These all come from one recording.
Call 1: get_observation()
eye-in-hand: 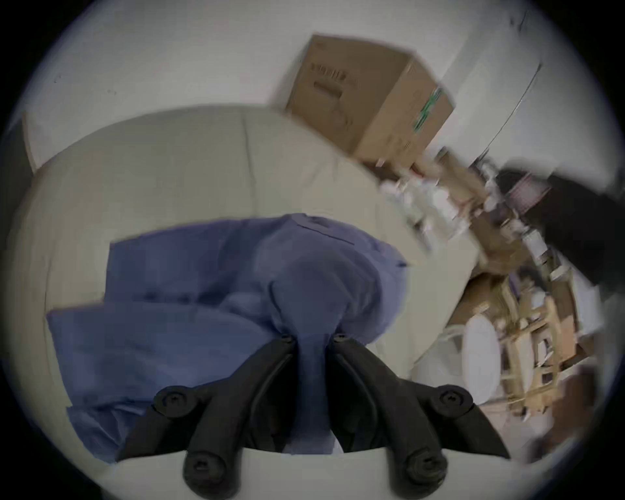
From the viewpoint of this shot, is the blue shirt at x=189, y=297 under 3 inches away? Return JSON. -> {"answer": false}
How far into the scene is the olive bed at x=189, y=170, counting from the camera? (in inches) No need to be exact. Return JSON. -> {"answer_in": 12}
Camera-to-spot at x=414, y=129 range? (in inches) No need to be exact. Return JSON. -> {"answer_in": 25}
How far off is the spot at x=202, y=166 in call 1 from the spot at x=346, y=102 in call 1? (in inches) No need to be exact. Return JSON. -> {"answer_in": 22}
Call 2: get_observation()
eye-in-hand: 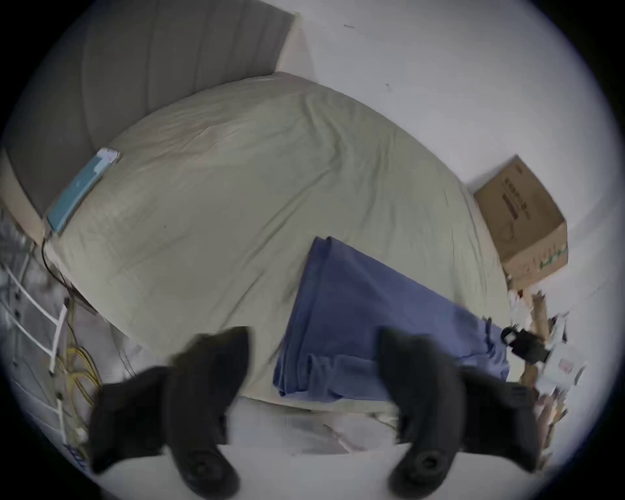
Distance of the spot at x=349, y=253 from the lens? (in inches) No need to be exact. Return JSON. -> {"answer_in": 10}
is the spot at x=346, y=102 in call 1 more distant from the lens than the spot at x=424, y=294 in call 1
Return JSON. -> {"answer": true}
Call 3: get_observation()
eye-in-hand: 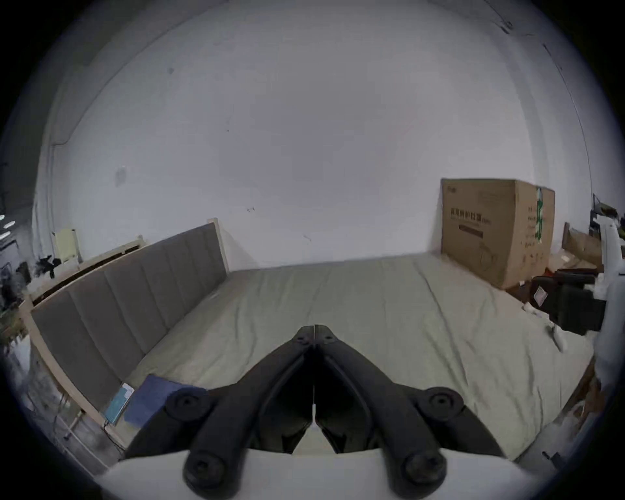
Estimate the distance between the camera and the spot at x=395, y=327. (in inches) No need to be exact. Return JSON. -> {"answer_in": 21}
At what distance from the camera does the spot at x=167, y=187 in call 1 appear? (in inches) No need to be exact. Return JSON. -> {"answer_in": 11}
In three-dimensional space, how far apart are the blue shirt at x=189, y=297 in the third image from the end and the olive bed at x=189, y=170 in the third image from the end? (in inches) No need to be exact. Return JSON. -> {"answer_in": 11}
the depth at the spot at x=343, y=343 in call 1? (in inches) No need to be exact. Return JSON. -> {"answer_in": 3}
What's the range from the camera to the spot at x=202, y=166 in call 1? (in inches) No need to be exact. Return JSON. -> {"answer_in": 13}
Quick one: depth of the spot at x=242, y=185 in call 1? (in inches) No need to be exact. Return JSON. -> {"answer_in": 13}
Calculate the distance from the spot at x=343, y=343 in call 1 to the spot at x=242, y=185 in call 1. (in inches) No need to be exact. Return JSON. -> {"answer_in": 14}
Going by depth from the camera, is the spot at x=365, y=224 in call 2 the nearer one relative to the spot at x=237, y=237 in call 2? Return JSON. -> {"answer": false}
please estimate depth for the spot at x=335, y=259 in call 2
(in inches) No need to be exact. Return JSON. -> {"answer_in": 9}
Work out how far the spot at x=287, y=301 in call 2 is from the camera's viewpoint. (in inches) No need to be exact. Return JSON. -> {"answer_in": 7}
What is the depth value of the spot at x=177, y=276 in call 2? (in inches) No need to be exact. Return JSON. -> {"answer_in": 6}
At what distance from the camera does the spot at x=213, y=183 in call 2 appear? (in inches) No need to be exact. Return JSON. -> {"answer_in": 9}
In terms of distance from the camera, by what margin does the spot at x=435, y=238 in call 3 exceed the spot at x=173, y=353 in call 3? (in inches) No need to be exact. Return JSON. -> {"answer_in": 25}
